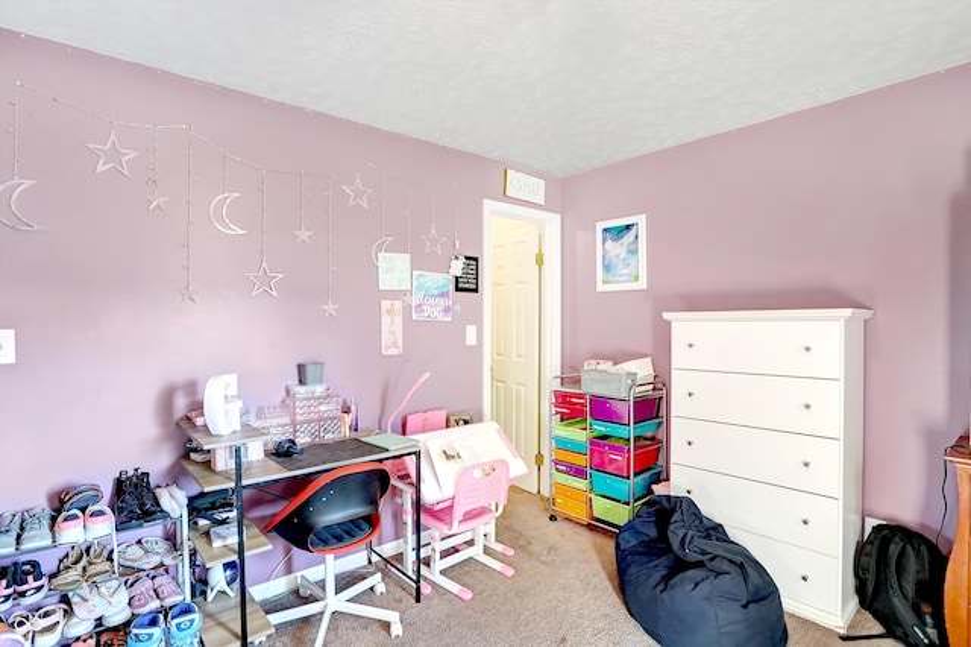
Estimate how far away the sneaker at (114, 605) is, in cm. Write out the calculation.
Opposite edges: (110, 578), (118, 625)
Real span parallel to the image plane ≈ 16.6 cm
Span in the image = √((118 − 110)² + (625 − 578)²) = 48 px
Focal length ≈ 500 px
Depth = focal length × real span ÷ span in the image = 500 × 16.6 ÷ 48 = 172.9 cm
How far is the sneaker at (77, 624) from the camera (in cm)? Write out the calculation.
Opposite edges: (64, 625), (95, 625)
Real span parallel to the image plane ≈ 10.5 cm
Span in the image = 95 − 64 = 31 px
Depth = focal length × real span ÷ span in the image = 500 × 10.5 ÷ 31 = 169.4 cm
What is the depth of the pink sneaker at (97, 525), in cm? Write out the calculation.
Opposite edges: (97, 504), (97, 539)
Real span parallel to the image plane ≈ 11.9 cm
Span in the image = 539 − 504 = 35 px
Depth = focal length × real span ÷ span in the image = 500 × 11.9 ÷ 35 = 170.0 cm
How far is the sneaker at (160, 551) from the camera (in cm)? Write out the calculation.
Opposite edges: (141, 537), (177, 564)
Real span parallel to the image plane ≈ 17.9 cm
Span in the image = √((177 − 141)² + (564 − 537)²) = 45 px
Depth = focal length × real span ÷ span in the image = 500 × 17.9 ÷ 45 = 198.9 cm
